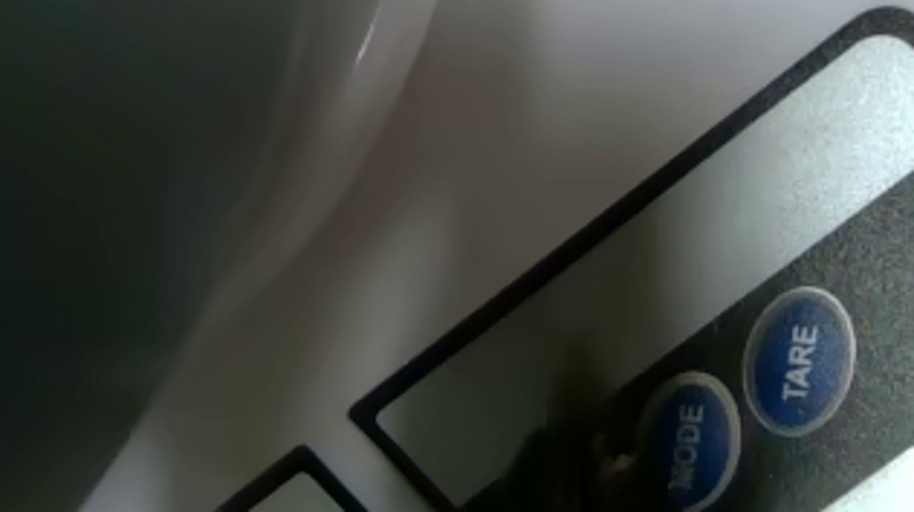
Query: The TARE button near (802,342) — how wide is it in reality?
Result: The span of the TARE button near (802,342) from edge to edge is 1.1 cm.
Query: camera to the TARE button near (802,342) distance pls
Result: The depth of the TARE button near (802,342) is 9.3 cm.
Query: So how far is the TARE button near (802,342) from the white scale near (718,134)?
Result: Going straight from the TARE button near (802,342) to the white scale near (718,134) covers 2.3 cm.
